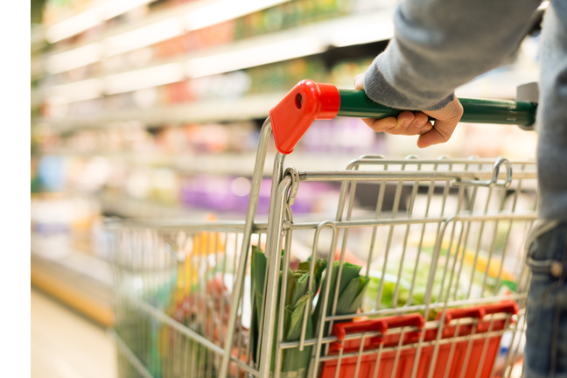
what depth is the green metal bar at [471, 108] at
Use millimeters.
814 millimeters
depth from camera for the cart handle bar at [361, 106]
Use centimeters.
72 centimeters
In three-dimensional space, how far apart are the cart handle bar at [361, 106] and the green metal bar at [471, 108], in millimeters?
184 millimeters
